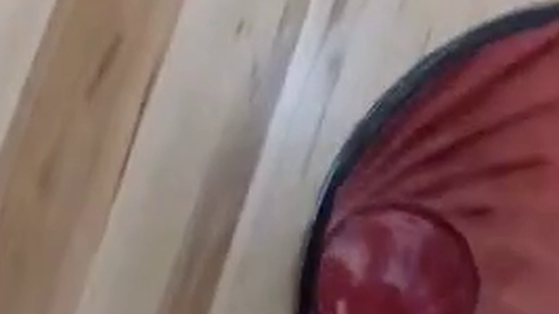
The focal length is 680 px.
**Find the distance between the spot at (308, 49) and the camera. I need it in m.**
Depth: 0.260 metres.

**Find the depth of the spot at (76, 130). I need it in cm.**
Depth: 24.4 centimetres.

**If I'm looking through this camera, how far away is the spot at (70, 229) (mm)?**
The spot at (70, 229) sits about 238 millimetres away.

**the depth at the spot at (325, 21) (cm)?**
I'd say 26.3 centimetres.

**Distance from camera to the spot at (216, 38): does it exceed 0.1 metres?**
Yes

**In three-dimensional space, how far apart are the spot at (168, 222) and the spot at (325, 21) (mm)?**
Looks like 96 millimetres.

